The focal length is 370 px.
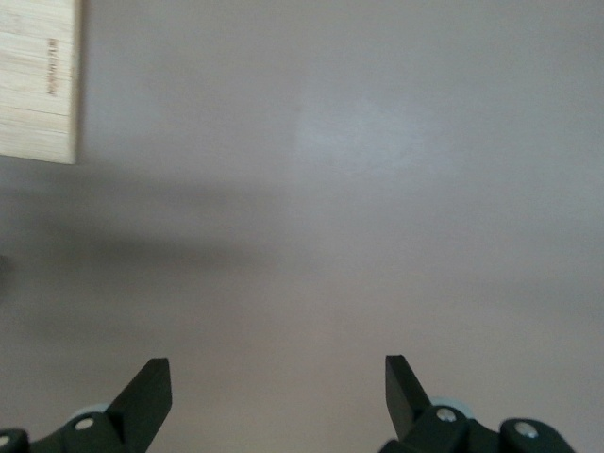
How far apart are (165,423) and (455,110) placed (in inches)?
25.47

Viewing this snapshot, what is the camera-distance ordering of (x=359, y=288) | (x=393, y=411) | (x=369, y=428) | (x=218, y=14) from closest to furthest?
(x=393, y=411) < (x=218, y=14) < (x=359, y=288) < (x=369, y=428)

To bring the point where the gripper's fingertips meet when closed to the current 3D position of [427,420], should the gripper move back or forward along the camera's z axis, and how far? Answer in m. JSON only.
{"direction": "back", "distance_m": 0.061}

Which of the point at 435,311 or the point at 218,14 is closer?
the point at 218,14

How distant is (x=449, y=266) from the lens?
0.551 metres

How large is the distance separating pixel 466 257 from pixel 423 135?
7.65 inches

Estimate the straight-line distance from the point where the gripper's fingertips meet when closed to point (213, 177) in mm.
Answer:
390

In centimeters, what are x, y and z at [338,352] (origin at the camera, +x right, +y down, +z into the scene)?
(5.3, 19.4, 56.9)

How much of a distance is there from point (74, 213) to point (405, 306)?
503 millimetres

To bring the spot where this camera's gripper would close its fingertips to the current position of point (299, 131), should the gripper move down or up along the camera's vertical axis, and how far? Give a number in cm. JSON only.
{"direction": "up", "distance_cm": 19.3}

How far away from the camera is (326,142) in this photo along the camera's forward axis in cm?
51.0

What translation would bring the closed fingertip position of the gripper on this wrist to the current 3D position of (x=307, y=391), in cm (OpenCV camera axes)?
(1.5, 20.0, 41.5)

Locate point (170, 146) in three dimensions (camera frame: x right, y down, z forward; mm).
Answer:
(-185, -112, 502)

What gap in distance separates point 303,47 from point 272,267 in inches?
12.12

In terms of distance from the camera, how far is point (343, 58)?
49.0 centimetres

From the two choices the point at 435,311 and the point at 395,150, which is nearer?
the point at 395,150

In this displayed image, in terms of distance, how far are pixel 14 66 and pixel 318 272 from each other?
478 mm

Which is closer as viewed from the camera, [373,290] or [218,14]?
[218,14]

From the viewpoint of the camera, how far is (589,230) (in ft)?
1.801

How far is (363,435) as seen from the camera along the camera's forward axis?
23.53 inches

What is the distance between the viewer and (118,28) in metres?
0.472

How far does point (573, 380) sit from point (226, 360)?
0.564 metres

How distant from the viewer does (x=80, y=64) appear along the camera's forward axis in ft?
1.565

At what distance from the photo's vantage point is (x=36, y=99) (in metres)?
0.465

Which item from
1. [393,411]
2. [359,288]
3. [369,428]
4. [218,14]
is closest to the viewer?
[393,411]

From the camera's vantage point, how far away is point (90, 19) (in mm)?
468

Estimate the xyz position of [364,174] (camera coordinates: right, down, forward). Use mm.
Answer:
(86, -77, 520)
